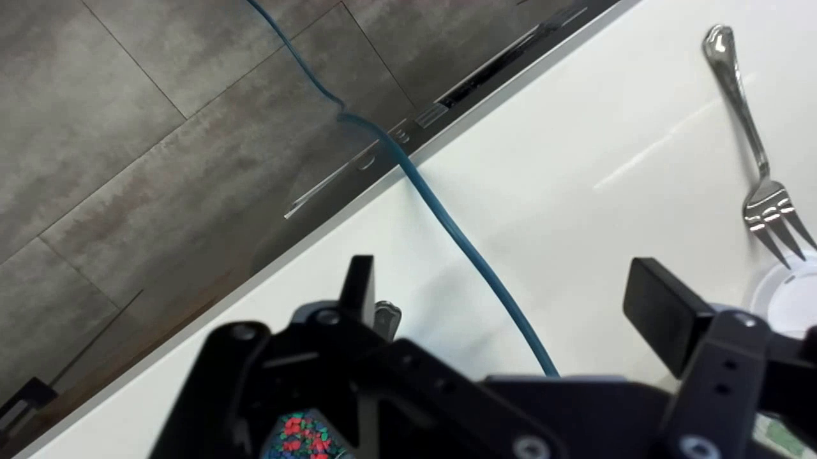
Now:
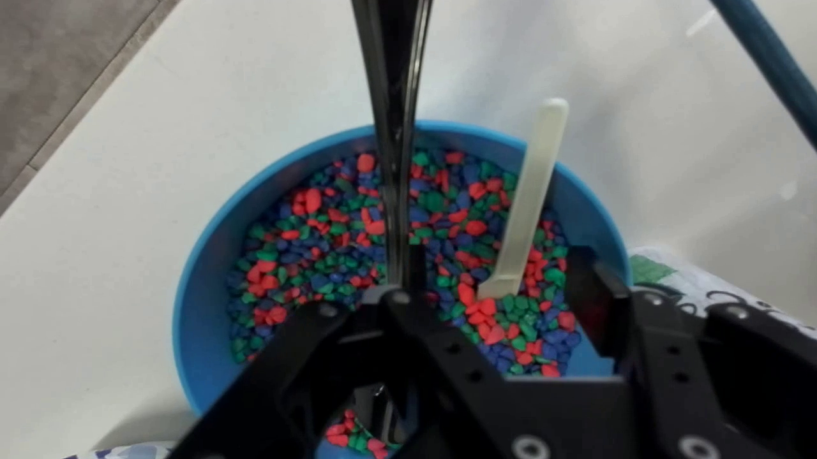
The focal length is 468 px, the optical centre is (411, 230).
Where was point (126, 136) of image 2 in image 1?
hidden
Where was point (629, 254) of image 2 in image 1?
hidden
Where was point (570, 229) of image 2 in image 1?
hidden
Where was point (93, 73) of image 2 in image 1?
[116, 168]
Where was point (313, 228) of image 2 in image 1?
hidden
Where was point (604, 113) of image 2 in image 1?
[487, 341]
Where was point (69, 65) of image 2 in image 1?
[97, 160]
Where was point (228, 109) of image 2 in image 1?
hidden
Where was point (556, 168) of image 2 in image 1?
hidden
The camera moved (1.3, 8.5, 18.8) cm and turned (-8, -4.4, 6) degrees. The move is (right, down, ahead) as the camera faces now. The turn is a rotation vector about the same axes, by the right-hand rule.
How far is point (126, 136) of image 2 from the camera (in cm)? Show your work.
In image 1: hidden, so can't triangulate
Depth by eye ~ 19.8 cm
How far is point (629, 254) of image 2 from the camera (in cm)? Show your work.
In image 1: hidden, so can't triangulate
Depth by eye ~ 24.0 cm
